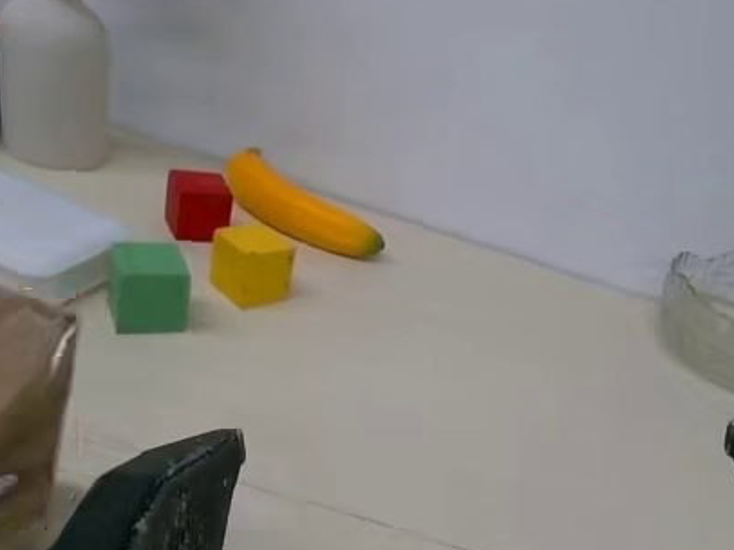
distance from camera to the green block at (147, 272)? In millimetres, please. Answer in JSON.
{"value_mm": 410}
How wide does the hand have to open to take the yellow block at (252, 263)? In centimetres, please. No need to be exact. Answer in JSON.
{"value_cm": 5}
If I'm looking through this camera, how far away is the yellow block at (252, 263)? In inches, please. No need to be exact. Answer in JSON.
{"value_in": 19}
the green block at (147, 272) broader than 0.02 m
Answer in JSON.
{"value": true}
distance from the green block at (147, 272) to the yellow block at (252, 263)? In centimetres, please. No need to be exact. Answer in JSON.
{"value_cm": 8}
